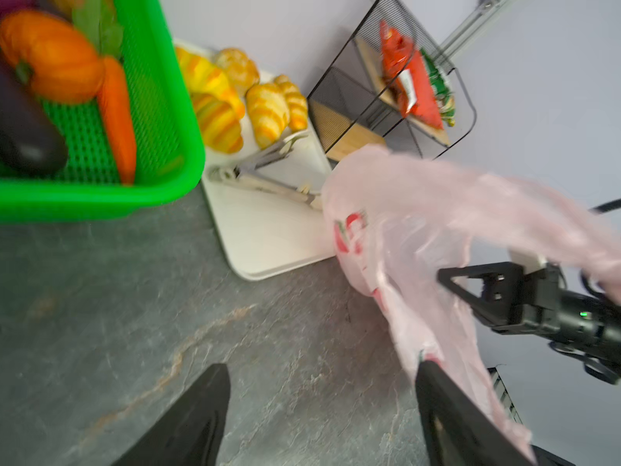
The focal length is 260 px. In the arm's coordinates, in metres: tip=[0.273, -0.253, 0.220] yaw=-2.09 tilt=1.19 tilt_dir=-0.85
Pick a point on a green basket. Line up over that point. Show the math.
Green basket: pixel (84, 193)
Going straight down, the gripper lands at: (162, 408)
Gap right in the image ≈ -0.104 m
Gap up in the image ≈ 0.110 m
Image right, in the arm's axes = (cos(yaw), sin(yaw)) = (cos(-2.09), sin(-2.09)) = (-0.496, -0.868)
Image up, in the arm's axes = (-sin(yaw), cos(yaw)) = (0.868, -0.496)
Move = gap right × image right + gap up × image up = -0.104 × (-0.496, -0.868) + 0.110 × (0.868, -0.496) = (0.147, 0.036) m
New position = tip + move = (0.273, -0.253) + (0.147, 0.036) = (0.420, -0.217) m
Distance to move = √(0.147² + 0.036²) = 0.151 m
Already lined up (within 0.02 m)? 0.151 ≥ 0.02, so no
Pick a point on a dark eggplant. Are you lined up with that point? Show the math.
Dark eggplant: pixel (40, 148)
Going straight down, the gripper lands at: (162, 408)
Gap right in the image ≈ -0.150 m
Gap up in the image ≈ 0.160 m
Image right, in the arm's axes = (cos(yaw), sin(yaw)) = (cos(-2.09), sin(-2.09)) = (-0.496, -0.868)
Image up, in the arm's axes = (-sin(yaw), cos(yaw)) = (0.868, -0.496)
Move = gap right × image right + gap up × image up = -0.150 × (-0.496, -0.868) + 0.160 × (0.868, -0.496) = (0.213, 0.051) m
New position = tip + move = (0.273, -0.253) + (0.213, 0.051) = (0.486, -0.202) m
Distance to move = √(0.213² + 0.051²) = 0.219 m
Lined up (within 0.02 m)? 0.219 ≥ 0.02, so no
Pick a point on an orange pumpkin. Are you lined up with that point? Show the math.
Orange pumpkin: pixel (40, 41)
Going straight down, the gripper lands at: (162, 408)
Gap right in the image ≈ -0.187 m
Gap up in the image ≈ 0.245 m
Image right, in the arm's axes = (cos(yaw), sin(yaw)) = (cos(-2.09), sin(-2.09)) = (-0.496, -0.868)
Image up, in the arm's axes = (-sin(yaw), cos(yaw)) = (0.868, -0.496)
Move = gap right × image right + gap up × image up = -0.187 × (-0.496, -0.868) + 0.245 × (0.868, -0.496) = (0.305, 0.041) m
New position = tip + move = (0.273, -0.253) + (0.305, 0.041) = (0.578, -0.212) m
Distance to move = √(0.305² + 0.041²) = 0.308 m
Lined up (within 0.02 m)? 0.308 ≥ 0.02, so no
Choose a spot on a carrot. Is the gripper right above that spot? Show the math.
Carrot: pixel (112, 98)
Going straight down, the gripper lands at: (162, 408)
Gap right in the image ≈ -0.137 m
Gap up in the image ≈ 0.259 m
Image right, in the arm's axes = (cos(yaw), sin(yaw)) = (cos(-2.09), sin(-2.09)) = (-0.496, -0.868)
Image up, in the arm's axes = (-sin(yaw), cos(yaw)) = (0.868, -0.496)
Move = gap right × image right + gap up × image up = -0.137 × (-0.496, -0.868) + 0.259 × (0.868, -0.496) = (0.293, -0.010) m
New position = tip + move = (0.273, -0.253) + (0.293, -0.010) = (0.566, -0.263) m
Distance to move = √(0.293² + (-0.010)²) = 0.293 m
Lined up (within 0.02 m)? 0.293 ≥ 0.02, so no
